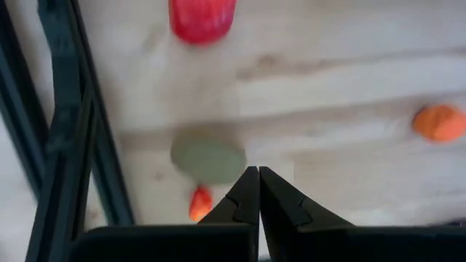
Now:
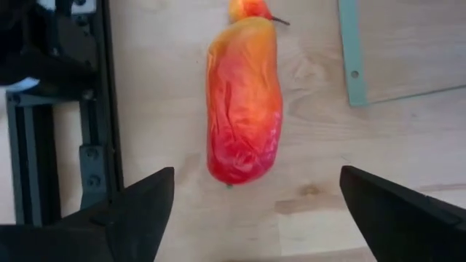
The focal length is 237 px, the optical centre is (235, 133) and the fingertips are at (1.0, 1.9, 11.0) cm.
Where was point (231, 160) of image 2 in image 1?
[193, 22]
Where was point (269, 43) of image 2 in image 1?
out of view
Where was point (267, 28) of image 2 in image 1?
out of view
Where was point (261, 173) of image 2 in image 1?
[221, 36]
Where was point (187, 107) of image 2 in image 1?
out of view
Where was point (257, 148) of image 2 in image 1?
[216, 10]
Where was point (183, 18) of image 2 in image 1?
out of view
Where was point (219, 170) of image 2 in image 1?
[183, 32]
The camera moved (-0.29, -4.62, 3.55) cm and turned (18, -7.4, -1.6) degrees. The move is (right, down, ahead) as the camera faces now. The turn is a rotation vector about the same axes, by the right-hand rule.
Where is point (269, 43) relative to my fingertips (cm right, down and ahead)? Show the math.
Same point in image 1: out of view, so can't triangulate
Depth ~ 16.9 cm
Right of the camera = (x - centre x) * depth / focal length = (269 - 235) * 16.9 / 237 = 2.4 cm
Down from the camera = (y - centre y) * depth / focal length = (43 - 133) * 16.9 / 237 = -6.4 cm
Offset = (right, down, depth) - fingertips = (2.4, -6.4, 16.9) - (1.0, 1.9, 11.0) = (1.4, -8.3, 5.9) cm
Between the fingers? no
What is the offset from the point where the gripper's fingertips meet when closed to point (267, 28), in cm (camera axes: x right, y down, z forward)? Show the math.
Same point in image 1: out of view, so can't triangulate
Depth ~ 17.1 cm
Right of the camera ~ 2.4 cm
Down from the camera ~ -7.7 cm
Offset = (right, down, depth) - fingertips = (2.4, -7.7, 17.1) - (1.0, 1.9, 11.0) = (1.4, -9.6, 6.1) cm
Between the fingers? no
